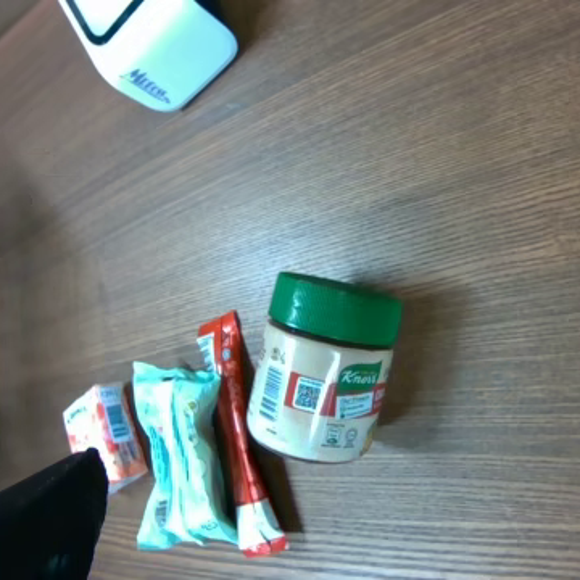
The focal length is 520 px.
[request] Could the gripper sweep through the whole left half of the photo and hit the white barcode scanner at <160, 45>? Format: JSON
[reply] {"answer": "yes"}
[request] If the image were flipped top-to-bottom, would the white barcode scanner at <160, 45> lie to the left or right of the round green lid at <327, 308>? Format: JSON
[reply] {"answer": "left"}
